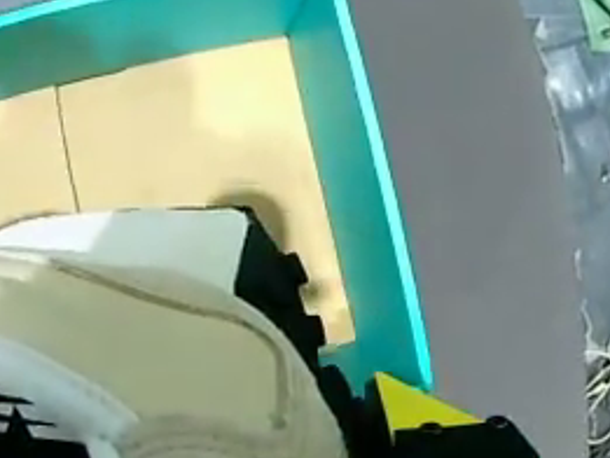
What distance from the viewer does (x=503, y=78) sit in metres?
0.476

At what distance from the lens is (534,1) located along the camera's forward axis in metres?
1.400

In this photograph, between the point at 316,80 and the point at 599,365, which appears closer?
the point at 316,80

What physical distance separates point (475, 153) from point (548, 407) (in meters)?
0.312

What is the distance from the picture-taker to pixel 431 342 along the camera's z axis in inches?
18.31

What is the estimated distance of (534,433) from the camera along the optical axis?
0.504 m

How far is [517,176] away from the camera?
19.00 inches

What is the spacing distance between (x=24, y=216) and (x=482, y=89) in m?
0.452

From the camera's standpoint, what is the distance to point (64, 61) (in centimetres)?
33.3

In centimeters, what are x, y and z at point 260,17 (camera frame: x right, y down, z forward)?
(-3.6, -16.4, 36.1)

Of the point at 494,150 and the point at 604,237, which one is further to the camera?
the point at 604,237

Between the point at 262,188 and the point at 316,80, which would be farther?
the point at 262,188

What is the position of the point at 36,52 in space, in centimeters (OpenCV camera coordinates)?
(-19.5, -12.3, 30.2)

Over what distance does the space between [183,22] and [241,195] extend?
15.2 cm

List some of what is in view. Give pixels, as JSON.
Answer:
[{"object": "beige shoe", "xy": [204, 435]}]

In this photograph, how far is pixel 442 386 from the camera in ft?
1.544

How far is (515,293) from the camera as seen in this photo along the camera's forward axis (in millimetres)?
486

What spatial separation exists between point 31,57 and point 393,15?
33.0cm
